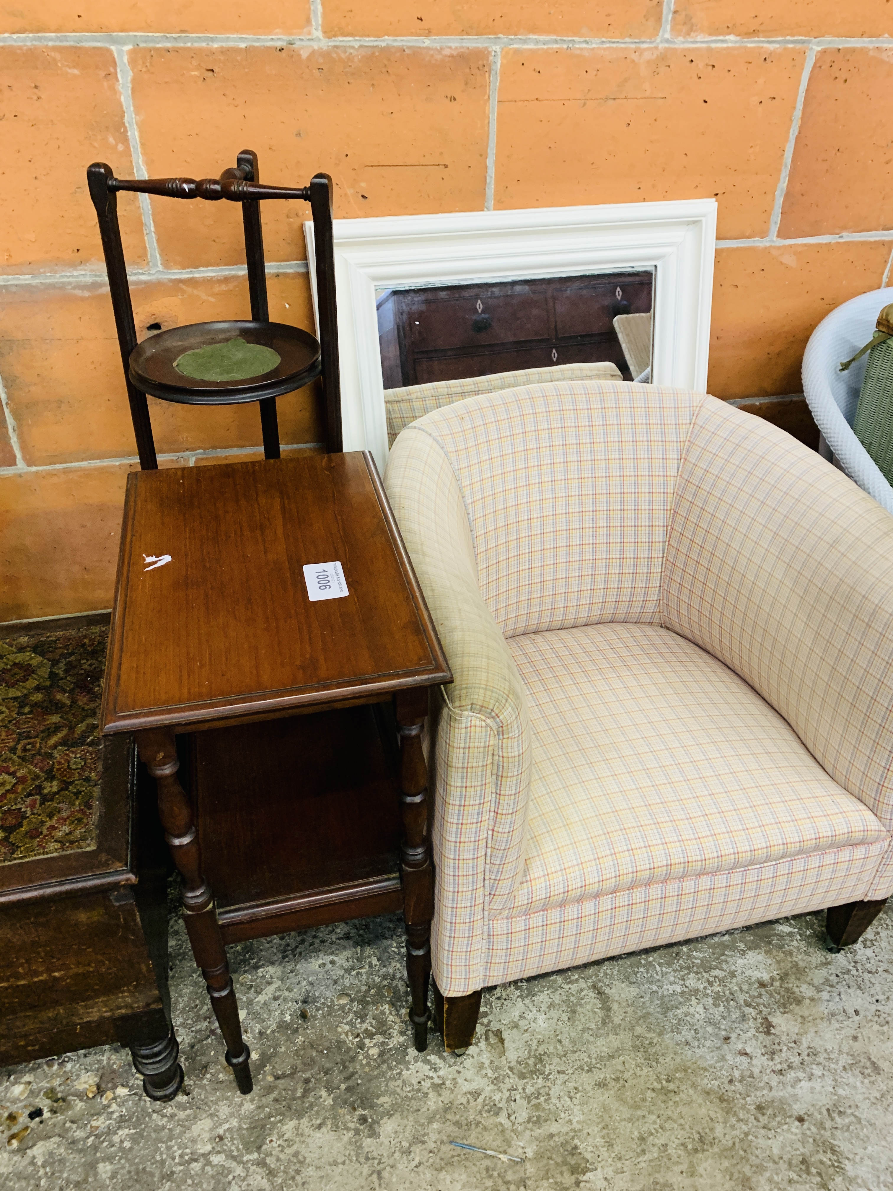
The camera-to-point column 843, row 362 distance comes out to 6.4 ft.
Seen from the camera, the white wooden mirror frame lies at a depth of 5.8 ft.
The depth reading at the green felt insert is 4.8 ft.
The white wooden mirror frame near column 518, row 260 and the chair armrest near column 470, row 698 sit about 2.8 ft from each other.
